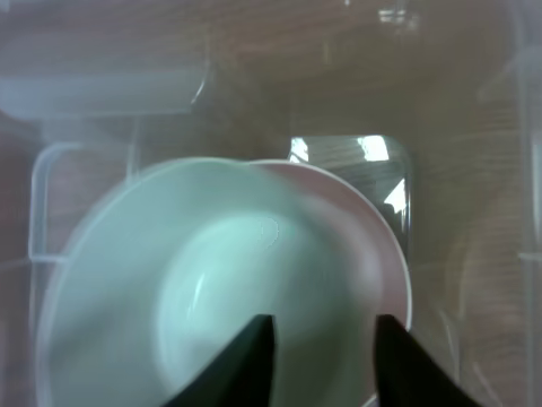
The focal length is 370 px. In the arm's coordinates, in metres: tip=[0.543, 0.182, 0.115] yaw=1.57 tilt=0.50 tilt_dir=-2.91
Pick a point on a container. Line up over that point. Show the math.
Container: pixel (393, 91)
Where the gripper would land: (336, 295)
Gap right in the picture ~ 0.028 m
Gap up in the picture ~ 0.108 m
Picture right, in the arm's axes = (cos(yaw), sin(yaw)) = (cos(1.57), sin(1.57)) = (0.001, 1.000)
Picture up, in the arm's axes = (-sin(yaw), cos(yaw)) = (-1.000, 0.001)
Move = gap right * picture right + gap up * picture up = 0.028 * (0.001, 1.000) + 0.108 * (-1.000, 0.001) = (-0.108, 0.028) m
New position = tip + move = (0.543, 0.182) + (-0.108, 0.028) = (0.435, 0.210) m
Distance to move = sqrt((-0.108)**2 + 0.028**2) = 0.112 m
Already lined up (within 0.02 m)? 0.112 >= 0.02, so no
